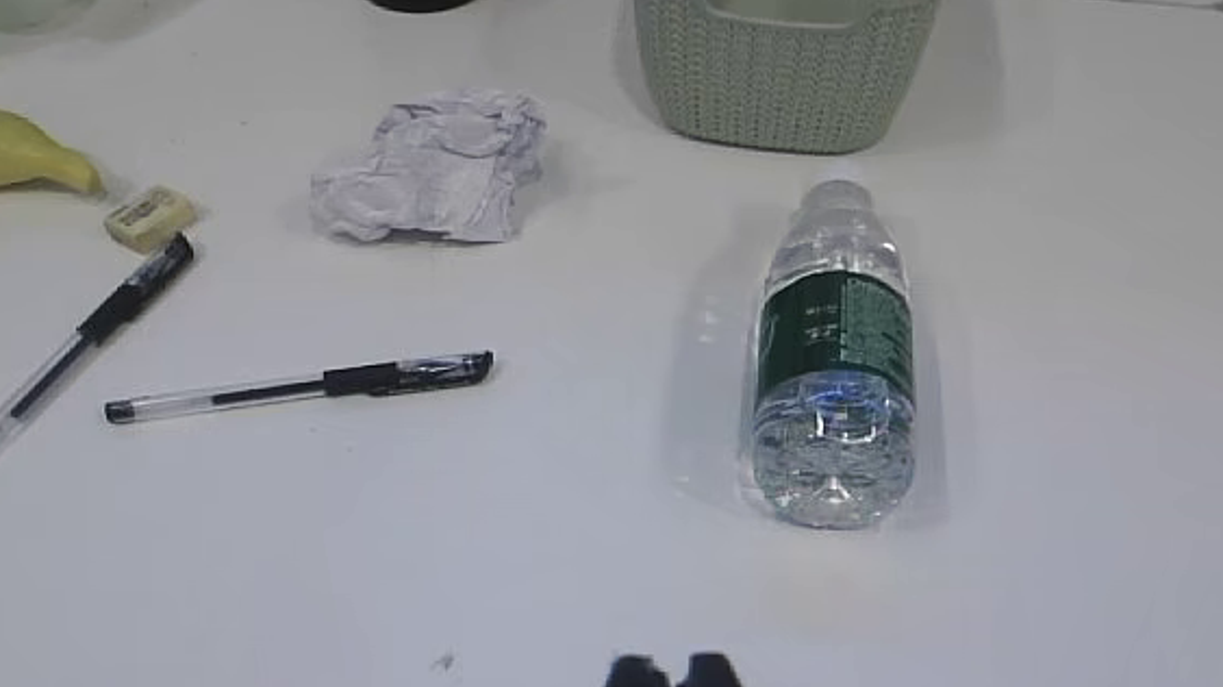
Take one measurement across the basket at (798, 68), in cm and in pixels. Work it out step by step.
Physical span: about 13.4 cm
Edge pixels: (644, 68), (915, 68)
Apparent span = 915 - 644 = 271 px
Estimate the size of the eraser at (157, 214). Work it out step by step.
Physical span: about 3.4 cm
Edge pixels: (120, 240), (183, 198)
Apparent span = sqrt((183 - 120)^2 + (240 - 198)^2) = 76 px
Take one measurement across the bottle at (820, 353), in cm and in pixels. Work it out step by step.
Physical span: about 5.7 cm
Edge pixels: (757, 353), (911, 353)
Apparent span = 911 - 757 = 154 px
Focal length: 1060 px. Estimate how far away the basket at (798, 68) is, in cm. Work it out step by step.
Depth = focal length * physical span / apparent span = 1060 * 13.4 / 271 = 52.4 cm
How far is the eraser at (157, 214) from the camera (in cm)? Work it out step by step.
Depth = focal length * physical span / apparent span = 1060 * 3.4 / 76 = 47.4 cm
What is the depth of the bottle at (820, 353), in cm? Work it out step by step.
Depth = focal length * physical span / apparent span = 1060 * 5.7 / 154 = 39.2 cm
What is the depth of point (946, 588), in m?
0.39
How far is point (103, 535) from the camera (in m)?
0.40
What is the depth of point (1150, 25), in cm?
64.1
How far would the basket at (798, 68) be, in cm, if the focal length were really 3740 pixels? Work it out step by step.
Depth = focal length * physical span / apparent span = 3740 * 13.4 / 271 = 184.9 cm
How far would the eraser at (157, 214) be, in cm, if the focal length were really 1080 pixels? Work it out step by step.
Depth = focal length * physical span / apparent span = 1080 * 3.4 / 76 = 48.3 cm
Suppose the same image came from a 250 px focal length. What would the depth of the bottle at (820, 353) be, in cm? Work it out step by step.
Depth = focal length * physical span / apparent span = 250 * 5.7 / 154 = 9.3 cm
